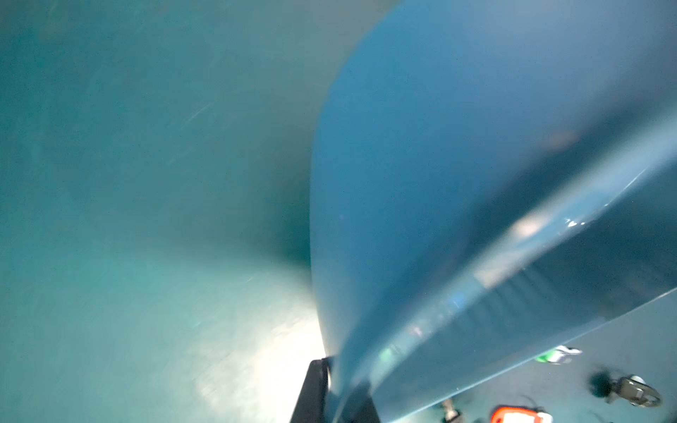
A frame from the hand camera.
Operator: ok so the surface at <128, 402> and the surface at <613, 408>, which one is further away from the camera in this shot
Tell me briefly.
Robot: The surface at <613, 408> is more distant.
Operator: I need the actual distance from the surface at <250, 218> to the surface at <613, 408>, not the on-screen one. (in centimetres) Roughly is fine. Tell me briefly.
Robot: Somewhere around 38 centimeters.
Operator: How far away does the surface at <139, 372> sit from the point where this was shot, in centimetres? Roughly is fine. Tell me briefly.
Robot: It's roughly 14 centimeters from the lens.
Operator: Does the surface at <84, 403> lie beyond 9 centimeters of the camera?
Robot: yes
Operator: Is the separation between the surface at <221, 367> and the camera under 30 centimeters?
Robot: yes
